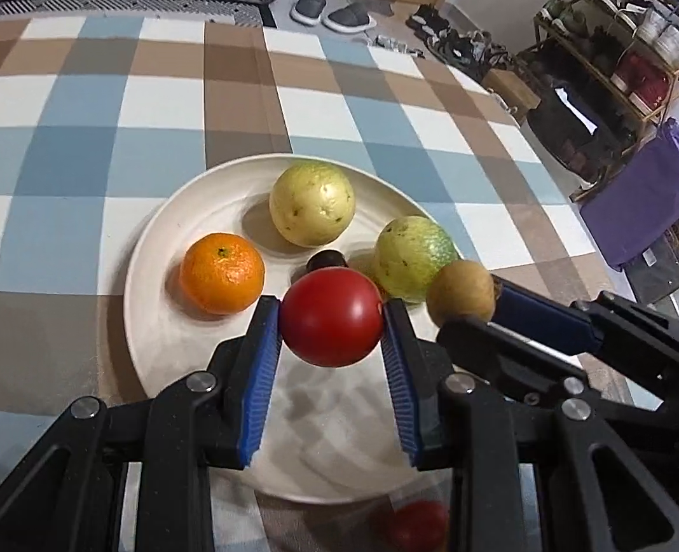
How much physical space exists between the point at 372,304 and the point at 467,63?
1.73 meters

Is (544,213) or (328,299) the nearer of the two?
(328,299)

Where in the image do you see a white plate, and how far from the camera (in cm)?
(164, 247), 18.6 cm

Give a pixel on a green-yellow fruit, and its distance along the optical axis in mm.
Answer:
(416, 258), 207 mm

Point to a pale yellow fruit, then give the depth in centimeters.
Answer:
[312, 204], 19.8 centimeters

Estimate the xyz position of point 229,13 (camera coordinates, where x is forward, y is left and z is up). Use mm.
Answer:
(1172, 413, 960)

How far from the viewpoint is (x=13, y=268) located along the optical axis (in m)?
0.16

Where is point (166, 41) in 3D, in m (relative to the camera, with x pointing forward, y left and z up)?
(0.294, 0.165, 0.215)

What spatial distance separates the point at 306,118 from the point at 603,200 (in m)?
1.37

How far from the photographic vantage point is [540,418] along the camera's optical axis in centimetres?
7.7

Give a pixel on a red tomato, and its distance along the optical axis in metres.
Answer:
(331, 317), 0.113 metres

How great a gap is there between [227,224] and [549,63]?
1734 millimetres

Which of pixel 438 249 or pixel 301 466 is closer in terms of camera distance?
pixel 301 466

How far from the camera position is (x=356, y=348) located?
4.63 inches

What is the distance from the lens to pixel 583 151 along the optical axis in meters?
0.77

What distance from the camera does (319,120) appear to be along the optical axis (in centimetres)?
30.9

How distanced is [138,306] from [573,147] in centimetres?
94.3

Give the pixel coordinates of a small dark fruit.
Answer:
(327, 261)

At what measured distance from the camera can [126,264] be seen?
0.627 ft

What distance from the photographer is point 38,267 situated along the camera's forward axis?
0.17 metres

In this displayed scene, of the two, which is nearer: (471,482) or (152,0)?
(471,482)

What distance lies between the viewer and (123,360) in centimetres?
16.8

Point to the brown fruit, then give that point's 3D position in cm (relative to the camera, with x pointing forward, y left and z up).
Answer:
(460,293), at (13.1, -4.2, -0.7)
